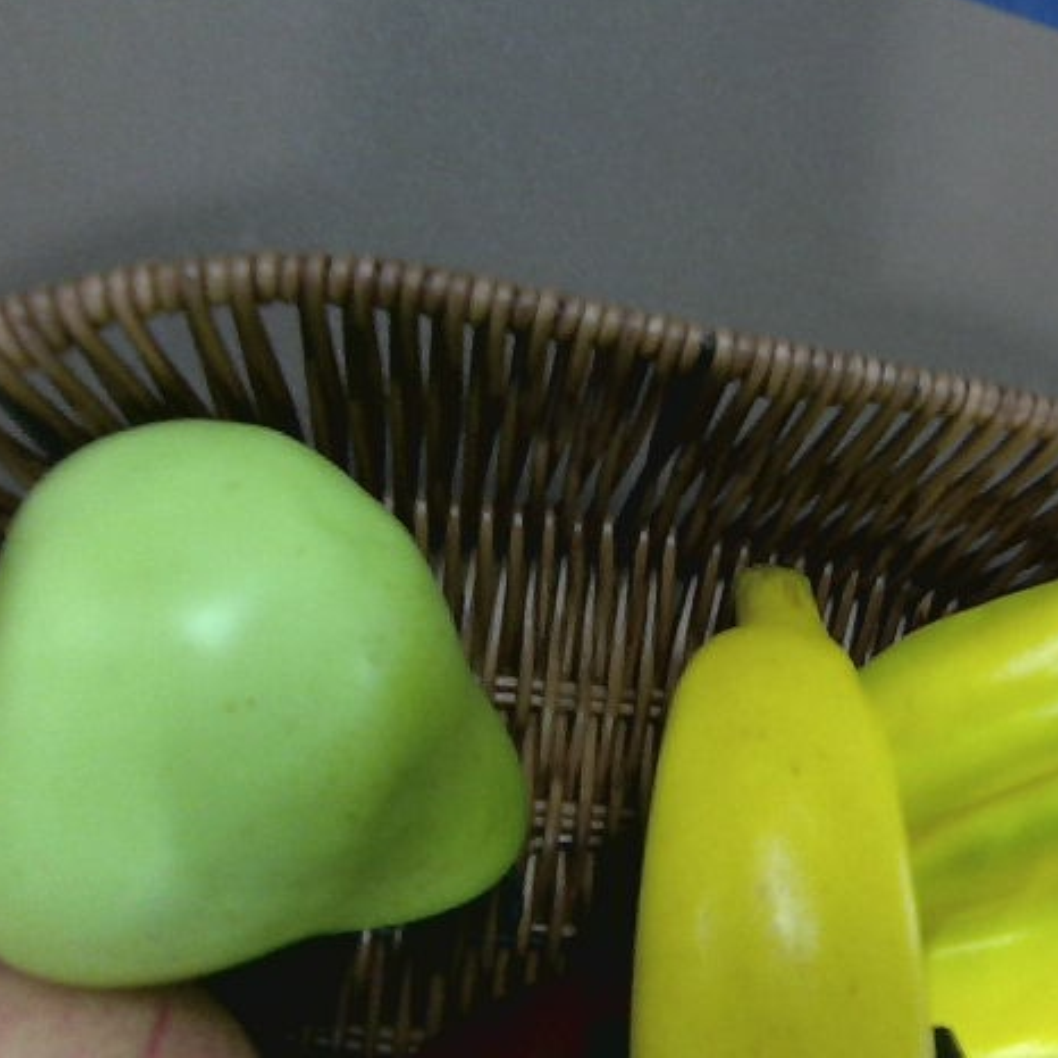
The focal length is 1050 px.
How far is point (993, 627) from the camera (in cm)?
17.2
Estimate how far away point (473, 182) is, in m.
0.193
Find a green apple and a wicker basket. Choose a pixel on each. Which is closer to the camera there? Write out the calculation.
Green apple: pixel (234, 750), depth ≈ 12.9 cm
Wicker basket: pixel (586, 457), depth ≈ 19.3 cm
Comparison: 12.9 < 19.3
Closer: green apple
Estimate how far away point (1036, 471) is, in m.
0.192
